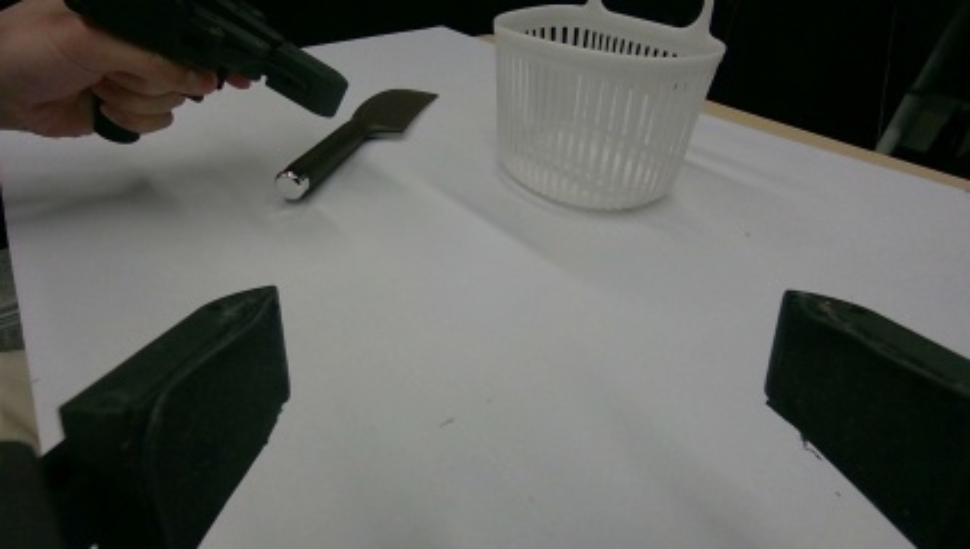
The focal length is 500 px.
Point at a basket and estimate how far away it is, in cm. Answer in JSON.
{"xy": [605, 74], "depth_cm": 25.9}
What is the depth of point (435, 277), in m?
0.258
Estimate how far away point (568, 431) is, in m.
0.188
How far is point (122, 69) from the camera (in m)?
0.256
